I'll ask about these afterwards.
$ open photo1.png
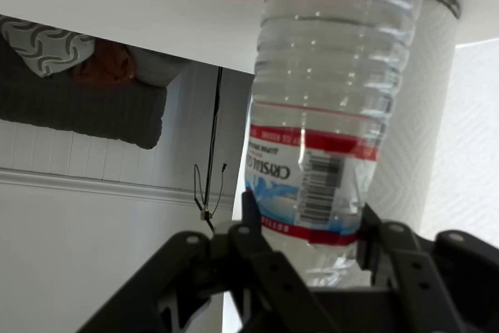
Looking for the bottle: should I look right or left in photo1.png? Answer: right
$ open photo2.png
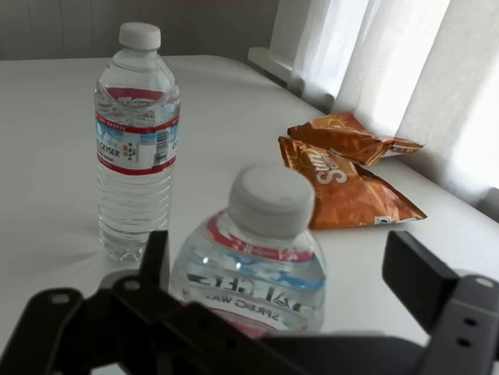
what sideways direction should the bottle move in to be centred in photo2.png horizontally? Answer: right
